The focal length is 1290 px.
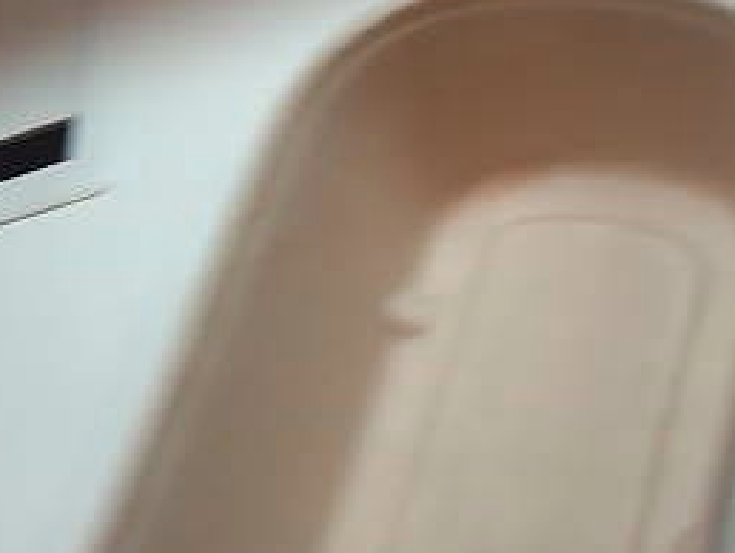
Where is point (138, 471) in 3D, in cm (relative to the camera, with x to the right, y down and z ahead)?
(-4.2, 3.5, 24.5)

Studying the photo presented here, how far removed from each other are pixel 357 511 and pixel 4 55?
7.63 inches

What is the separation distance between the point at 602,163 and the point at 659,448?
2.50 inches

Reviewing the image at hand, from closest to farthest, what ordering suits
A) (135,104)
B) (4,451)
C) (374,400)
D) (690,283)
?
(690,283)
(374,400)
(4,451)
(135,104)

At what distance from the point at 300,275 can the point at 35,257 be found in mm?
102

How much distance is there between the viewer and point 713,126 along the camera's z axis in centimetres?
25.0

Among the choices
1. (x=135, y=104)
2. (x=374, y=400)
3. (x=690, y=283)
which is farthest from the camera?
(x=135, y=104)

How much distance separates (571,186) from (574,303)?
2.8cm

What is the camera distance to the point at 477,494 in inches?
10.36

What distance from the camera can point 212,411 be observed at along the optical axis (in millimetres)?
258

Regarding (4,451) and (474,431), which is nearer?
(474,431)

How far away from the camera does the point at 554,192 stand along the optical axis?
0.284 m

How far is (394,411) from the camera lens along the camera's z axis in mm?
279

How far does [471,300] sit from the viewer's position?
28.2 cm

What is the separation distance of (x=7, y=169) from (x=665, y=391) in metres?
0.200

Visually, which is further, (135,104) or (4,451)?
(135,104)

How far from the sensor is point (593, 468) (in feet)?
0.836

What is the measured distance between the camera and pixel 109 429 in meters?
0.311

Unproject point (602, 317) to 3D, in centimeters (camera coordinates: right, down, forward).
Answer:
(4.9, 0.9, 26.7)

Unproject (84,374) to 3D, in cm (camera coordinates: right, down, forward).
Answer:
(-6.8, 2.3, 32.1)

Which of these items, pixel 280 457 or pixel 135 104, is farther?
pixel 135 104

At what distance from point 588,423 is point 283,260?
0.070 meters

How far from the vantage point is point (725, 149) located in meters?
0.252
